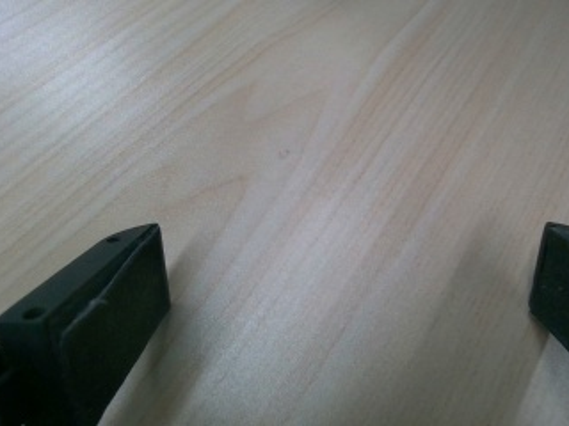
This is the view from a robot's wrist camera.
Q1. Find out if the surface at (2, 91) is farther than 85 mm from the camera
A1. Yes

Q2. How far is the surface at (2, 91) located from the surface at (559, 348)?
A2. 185 mm

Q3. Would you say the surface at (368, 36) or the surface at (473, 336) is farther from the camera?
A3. The surface at (368, 36)

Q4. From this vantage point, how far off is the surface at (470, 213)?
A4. 107 mm

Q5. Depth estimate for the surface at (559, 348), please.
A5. 89 mm

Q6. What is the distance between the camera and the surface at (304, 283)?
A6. 100 mm

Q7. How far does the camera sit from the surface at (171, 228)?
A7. 109 mm

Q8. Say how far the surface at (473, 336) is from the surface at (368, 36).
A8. 111 mm

